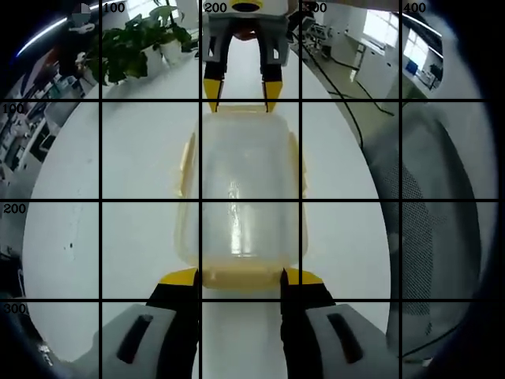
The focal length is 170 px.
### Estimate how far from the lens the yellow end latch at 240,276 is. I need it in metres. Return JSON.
{"answer_m": 0.103}

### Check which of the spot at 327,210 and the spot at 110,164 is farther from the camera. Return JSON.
{"answer": "spot at 110,164"}

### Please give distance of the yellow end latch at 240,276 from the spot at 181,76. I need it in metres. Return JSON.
{"answer_m": 0.552}

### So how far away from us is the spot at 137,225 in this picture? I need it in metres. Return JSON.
{"answer_m": 0.208}

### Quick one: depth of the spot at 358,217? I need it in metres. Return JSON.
{"answer_m": 0.204}

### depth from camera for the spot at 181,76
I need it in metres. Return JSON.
{"answer_m": 0.400}

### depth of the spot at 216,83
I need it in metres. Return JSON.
{"answer_m": 0.161}

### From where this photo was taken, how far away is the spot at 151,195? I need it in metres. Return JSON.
{"answer_m": 0.229}

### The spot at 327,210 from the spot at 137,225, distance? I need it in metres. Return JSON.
{"answer_m": 0.276}

